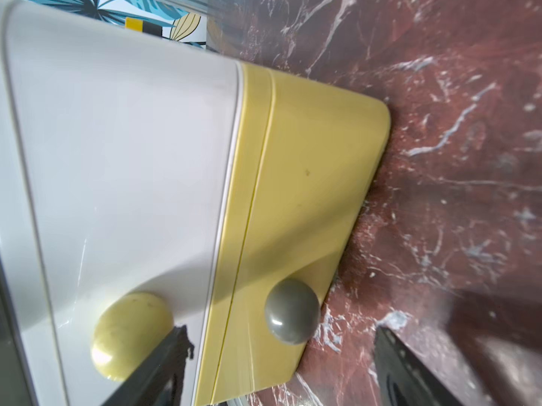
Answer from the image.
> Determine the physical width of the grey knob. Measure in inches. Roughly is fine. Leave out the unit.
1
